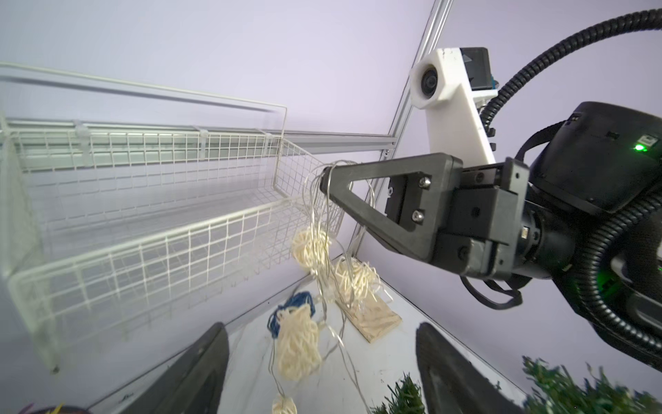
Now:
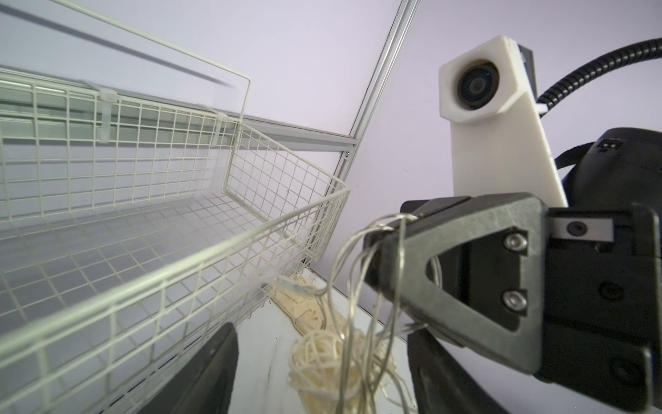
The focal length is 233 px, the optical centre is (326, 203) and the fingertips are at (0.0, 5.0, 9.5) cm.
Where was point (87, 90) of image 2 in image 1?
[194, 131]
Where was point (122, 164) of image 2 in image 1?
[211, 171]
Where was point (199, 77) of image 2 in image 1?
[256, 110]
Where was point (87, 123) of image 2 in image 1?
[194, 150]
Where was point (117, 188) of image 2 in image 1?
[209, 186]
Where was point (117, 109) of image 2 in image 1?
[208, 140]
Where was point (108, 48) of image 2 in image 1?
[205, 105]
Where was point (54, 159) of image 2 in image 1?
[180, 170]
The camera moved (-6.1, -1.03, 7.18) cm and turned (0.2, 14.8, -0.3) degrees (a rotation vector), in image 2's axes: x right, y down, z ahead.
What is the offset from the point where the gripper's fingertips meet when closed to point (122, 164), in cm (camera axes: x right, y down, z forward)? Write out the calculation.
Match in image 1: (211, 171)
Lens distortion: small
Without the rotation = (211, 171) rotated by (-0.2, -14.8, 0.3) degrees = (123, 165)
Shift in x = 123 - 122 = 1 px, too small to triangulate
Depth ~ 19.1 cm
Right of the camera = (x - centre x) * depth / focal length = (122 - 326) * 19.1 / 233 = -16.7 cm
Down from the camera = (y - centre y) * depth / focal length = (164 - 203) * 19.1 / 233 = -3.2 cm
Offset = (right, down, depth) - fingertips = (-16.7, -3.2, 19.1) - (0.0, 5.0, 9.5) = (-16.7, -8.2, 9.6) cm
Is that point where the fingertips would close? no
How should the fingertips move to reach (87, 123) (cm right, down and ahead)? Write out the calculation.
Match in image 1: (194, 150)
Lens distortion: small, but non-square pixels can throw off triangulation
Depth ~ 14.5 cm
Right of the camera ~ -14.9 cm
Down from the camera ~ -4.7 cm
Offset = (right, down, depth) - fingertips = (-14.9, -4.7, 14.5) - (0.0, 5.0, 9.5) = (-14.9, -9.7, 5.0) cm
Is that point where the fingertips would close? no
